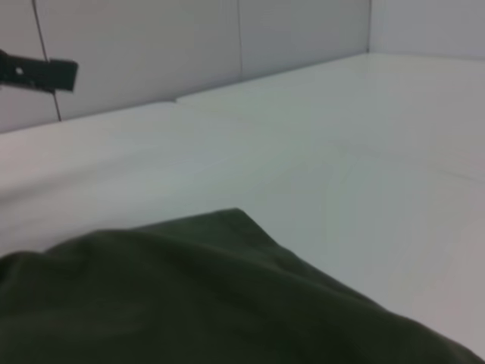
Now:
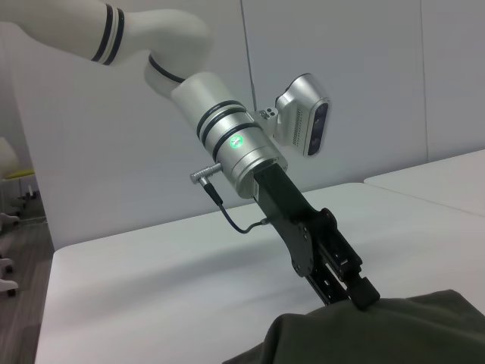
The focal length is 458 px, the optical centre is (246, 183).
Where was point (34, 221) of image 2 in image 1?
out of view
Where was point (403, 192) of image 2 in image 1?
[213, 109]
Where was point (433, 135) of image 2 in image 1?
[246, 51]
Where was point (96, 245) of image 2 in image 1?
out of view
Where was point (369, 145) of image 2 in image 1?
[180, 59]
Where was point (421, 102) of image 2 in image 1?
[234, 14]
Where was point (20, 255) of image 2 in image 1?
out of view
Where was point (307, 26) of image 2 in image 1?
out of view
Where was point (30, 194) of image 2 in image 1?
out of view
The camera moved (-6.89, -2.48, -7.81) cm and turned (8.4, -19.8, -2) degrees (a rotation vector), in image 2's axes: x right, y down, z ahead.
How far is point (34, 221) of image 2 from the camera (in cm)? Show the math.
Same point in image 1: out of view, so can't triangulate
Depth by eye ≈ 395.3 cm
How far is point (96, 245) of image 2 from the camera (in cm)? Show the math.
Same point in image 1: out of view, so can't triangulate
Depth by eye ≈ 77.3 cm
